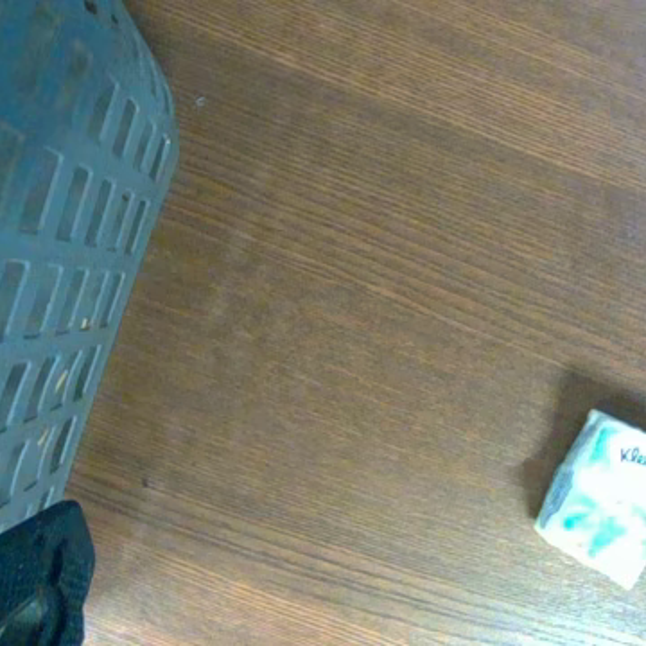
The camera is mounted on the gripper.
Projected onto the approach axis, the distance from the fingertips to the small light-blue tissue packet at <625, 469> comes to 16.1 cm.
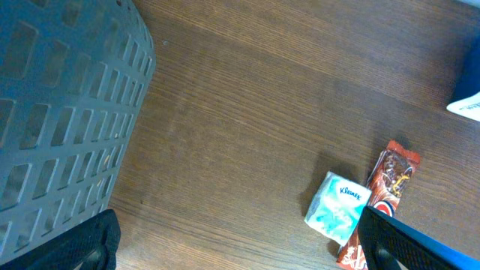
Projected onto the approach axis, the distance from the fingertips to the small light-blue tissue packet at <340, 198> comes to 16.1 cm.
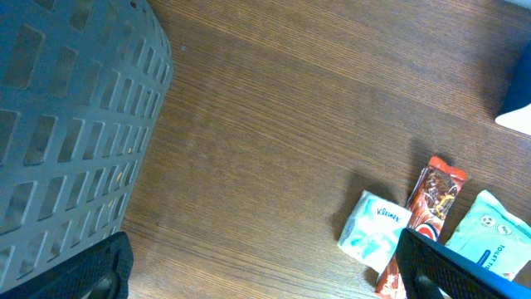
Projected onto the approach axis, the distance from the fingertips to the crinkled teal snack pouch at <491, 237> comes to 14.3 cm.
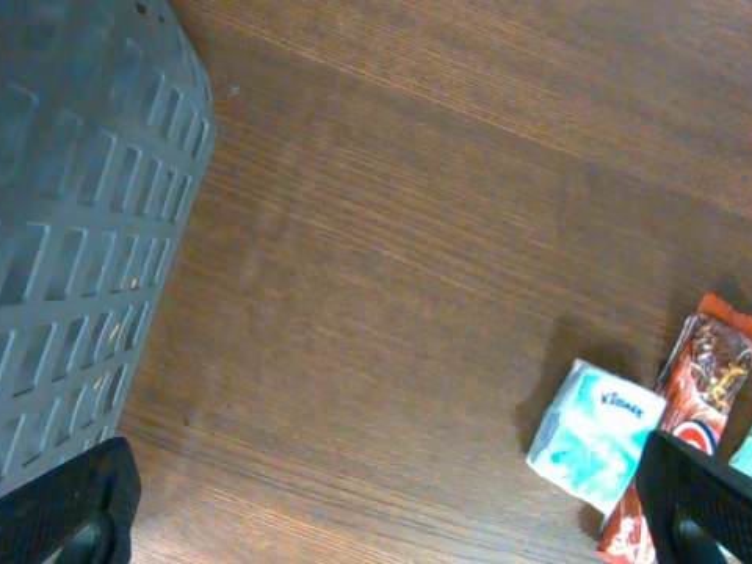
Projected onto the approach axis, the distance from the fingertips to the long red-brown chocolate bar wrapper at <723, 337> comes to 18.3 cm.
